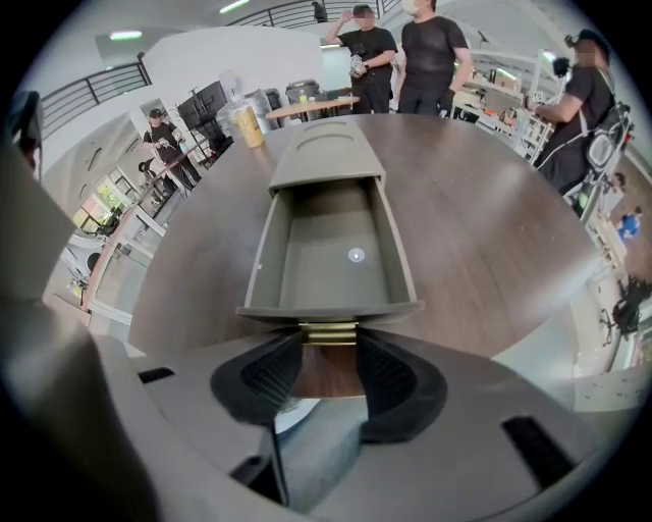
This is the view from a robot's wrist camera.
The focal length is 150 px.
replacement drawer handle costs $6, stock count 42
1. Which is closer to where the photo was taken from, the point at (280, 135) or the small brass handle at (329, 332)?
the small brass handle at (329, 332)
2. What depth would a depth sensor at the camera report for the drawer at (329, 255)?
16.1 centimetres
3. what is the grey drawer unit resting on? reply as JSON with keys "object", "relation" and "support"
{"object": "grey drawer unit", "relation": "on", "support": "brown table"}
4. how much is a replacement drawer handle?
A replacement drawer handle costs $6.
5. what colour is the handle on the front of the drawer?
The handle is a brass or gold colour.
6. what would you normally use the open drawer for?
It's normally used for storing small items.
